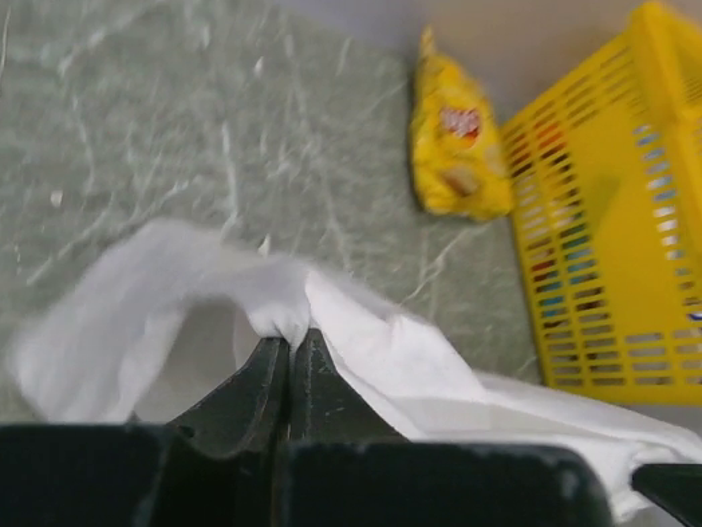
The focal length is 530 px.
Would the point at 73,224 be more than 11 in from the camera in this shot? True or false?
true

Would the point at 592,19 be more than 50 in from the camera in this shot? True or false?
false

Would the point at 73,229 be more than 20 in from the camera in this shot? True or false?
false

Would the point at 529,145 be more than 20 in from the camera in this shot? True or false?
true

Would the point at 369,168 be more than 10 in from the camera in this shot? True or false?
true

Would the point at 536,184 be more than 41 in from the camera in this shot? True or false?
false

